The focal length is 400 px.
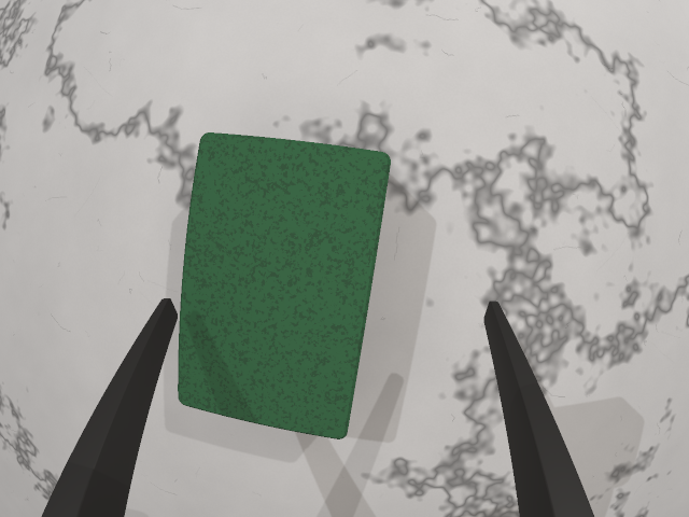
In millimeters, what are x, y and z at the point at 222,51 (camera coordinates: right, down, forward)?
(-52, -86, 145)

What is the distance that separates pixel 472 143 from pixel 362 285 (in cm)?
7.2

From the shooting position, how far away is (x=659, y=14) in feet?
0.414

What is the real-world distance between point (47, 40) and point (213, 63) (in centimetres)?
11.3

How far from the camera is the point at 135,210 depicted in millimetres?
154

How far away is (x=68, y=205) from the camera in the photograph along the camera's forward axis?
156 mm

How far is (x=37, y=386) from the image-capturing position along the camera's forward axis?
16.9 cm

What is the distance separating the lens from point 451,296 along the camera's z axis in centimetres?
14.8

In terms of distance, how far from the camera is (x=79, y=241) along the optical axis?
15.8 cm

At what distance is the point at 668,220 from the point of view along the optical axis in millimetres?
137

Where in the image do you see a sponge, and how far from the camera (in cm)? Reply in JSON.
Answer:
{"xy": [279, 279], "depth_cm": 11.8}

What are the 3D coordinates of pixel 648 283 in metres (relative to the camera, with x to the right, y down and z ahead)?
(0.136, 0.011, 0.140)

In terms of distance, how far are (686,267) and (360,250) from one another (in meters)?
0.158

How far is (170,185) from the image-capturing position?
15.2cm

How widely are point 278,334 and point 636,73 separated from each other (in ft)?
0.613
